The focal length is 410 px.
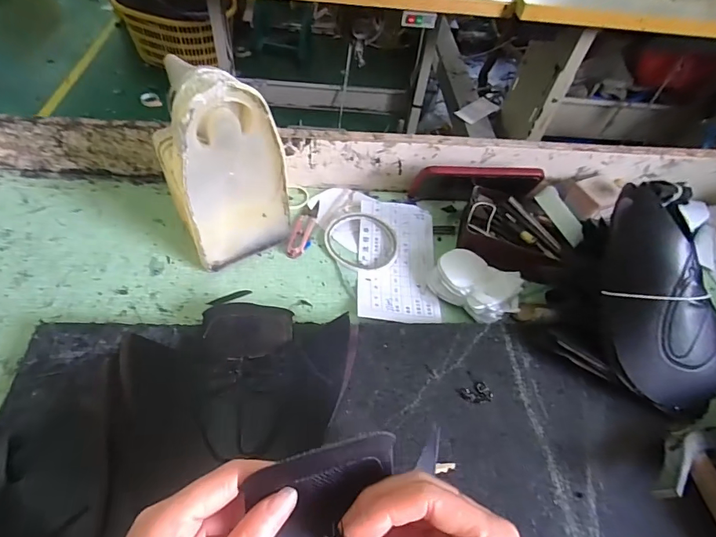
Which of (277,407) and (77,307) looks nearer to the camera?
(277,407)

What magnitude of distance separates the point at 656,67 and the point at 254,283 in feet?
5.65

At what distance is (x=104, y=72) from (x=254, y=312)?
218.0 centimetres

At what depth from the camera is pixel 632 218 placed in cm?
36.1

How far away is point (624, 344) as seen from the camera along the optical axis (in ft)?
1.25

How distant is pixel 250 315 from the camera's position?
1.327ft

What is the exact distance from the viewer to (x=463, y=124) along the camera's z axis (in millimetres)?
1629

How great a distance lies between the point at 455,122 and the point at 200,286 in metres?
1.47

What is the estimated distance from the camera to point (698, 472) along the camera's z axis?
356mm

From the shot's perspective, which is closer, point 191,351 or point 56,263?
point 191,351

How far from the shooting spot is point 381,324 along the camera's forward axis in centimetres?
42.4

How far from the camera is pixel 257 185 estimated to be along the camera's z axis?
0.43m

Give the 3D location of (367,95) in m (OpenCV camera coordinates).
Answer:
(0.034, -0.730, 1.726)

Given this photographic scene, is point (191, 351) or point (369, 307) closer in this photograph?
point (191, 351)

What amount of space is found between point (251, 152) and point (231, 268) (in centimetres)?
14.2

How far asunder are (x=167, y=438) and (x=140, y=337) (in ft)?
0.34

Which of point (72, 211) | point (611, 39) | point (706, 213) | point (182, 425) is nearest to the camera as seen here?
point (182, 425)

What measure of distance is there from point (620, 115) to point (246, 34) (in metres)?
1.97

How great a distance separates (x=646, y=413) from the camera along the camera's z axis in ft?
1.30

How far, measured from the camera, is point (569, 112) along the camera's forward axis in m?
1.73

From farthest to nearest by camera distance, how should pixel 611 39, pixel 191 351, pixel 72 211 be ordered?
1. pixel 611 39
2. pixel 72 211
3. pixel 191 351

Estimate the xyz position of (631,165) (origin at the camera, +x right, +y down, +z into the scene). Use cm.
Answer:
(35.8, -13.5, 55.1)

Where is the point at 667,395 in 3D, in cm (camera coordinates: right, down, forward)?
(28.2, 11.7, 38.5)
